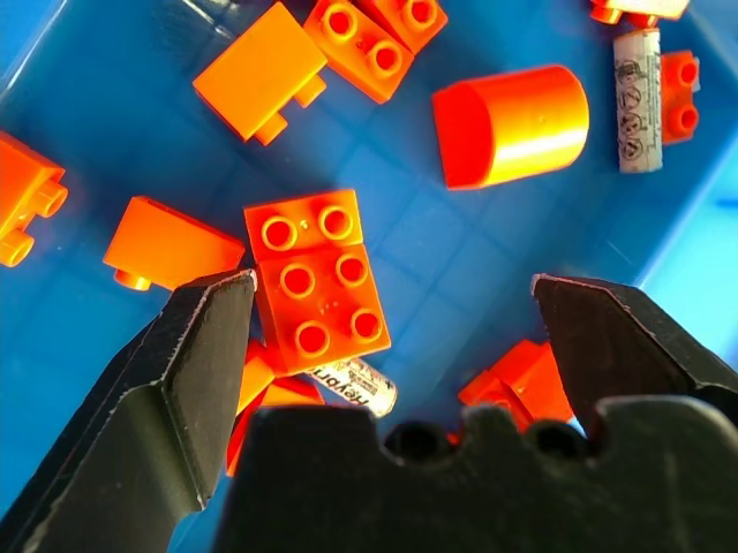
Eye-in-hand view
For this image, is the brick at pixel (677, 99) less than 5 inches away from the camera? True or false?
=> False
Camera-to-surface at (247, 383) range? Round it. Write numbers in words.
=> Five inches
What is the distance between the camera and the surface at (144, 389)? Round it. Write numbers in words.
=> Two inches
